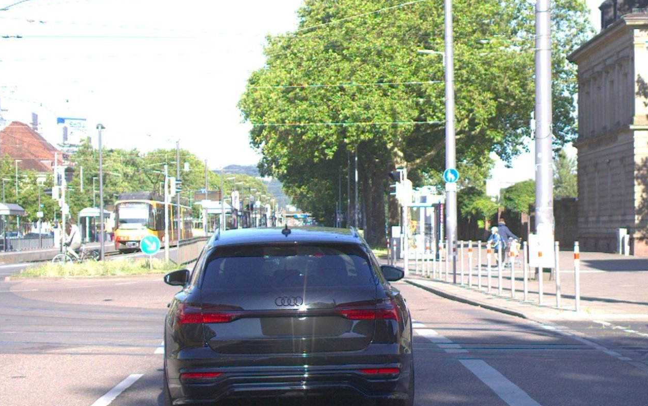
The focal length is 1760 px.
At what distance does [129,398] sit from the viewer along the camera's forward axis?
49.0 feet

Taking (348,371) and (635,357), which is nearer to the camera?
(348,371)

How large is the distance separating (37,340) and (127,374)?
5676mm

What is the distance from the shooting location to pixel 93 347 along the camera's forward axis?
68.5ft

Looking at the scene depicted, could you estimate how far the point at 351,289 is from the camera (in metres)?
12.1

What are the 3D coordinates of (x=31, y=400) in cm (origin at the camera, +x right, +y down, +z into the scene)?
(-244, 163, 1471)

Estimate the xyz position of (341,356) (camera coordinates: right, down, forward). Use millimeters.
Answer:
(119, 1045, 12086)

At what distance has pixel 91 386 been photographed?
15.9m

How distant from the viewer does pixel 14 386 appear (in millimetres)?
16074

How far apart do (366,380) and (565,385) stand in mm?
3819

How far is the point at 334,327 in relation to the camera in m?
12.1

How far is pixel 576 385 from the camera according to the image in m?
15.4

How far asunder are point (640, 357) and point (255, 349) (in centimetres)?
721

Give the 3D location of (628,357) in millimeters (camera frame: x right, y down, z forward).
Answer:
(3167, 1594, 18239)

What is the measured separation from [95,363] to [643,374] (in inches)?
223

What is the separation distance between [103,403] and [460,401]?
2929 millimetres

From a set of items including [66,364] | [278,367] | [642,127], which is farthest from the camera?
[642,127]

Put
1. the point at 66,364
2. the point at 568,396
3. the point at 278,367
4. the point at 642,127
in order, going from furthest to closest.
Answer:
1. the point at 642,127
2. the point at 66,364
3. the point at 568,396
4. the point at 278,367

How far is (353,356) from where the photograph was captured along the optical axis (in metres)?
12.1

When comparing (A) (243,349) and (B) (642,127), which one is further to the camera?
(B) (642,127)

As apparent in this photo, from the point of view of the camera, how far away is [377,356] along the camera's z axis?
12.0 m

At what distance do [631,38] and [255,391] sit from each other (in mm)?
67065

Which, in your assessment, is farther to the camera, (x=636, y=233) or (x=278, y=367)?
(x=636, y=233)
